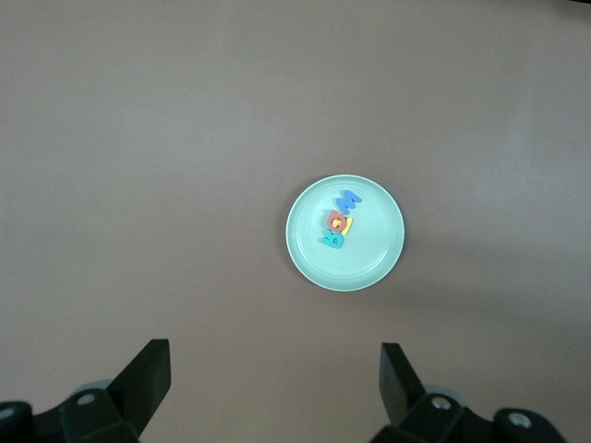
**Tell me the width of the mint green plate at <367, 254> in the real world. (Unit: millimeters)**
I'd estimate 198 mm.

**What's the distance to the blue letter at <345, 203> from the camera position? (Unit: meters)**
It's about 0.615 m away.

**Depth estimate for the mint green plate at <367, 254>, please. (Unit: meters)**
I'd estimate 0.624 m.

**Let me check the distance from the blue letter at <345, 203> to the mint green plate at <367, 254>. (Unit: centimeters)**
Just about 9.7 cm.

